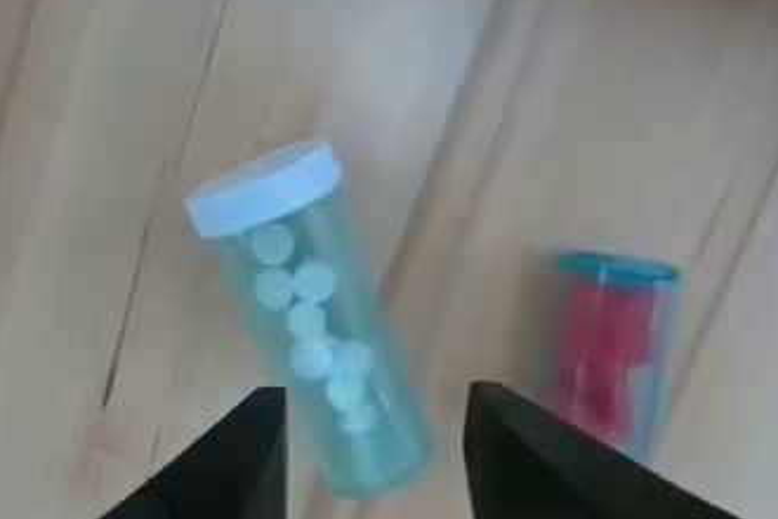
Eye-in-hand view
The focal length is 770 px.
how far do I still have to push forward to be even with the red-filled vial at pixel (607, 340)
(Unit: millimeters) 38
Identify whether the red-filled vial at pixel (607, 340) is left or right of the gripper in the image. right
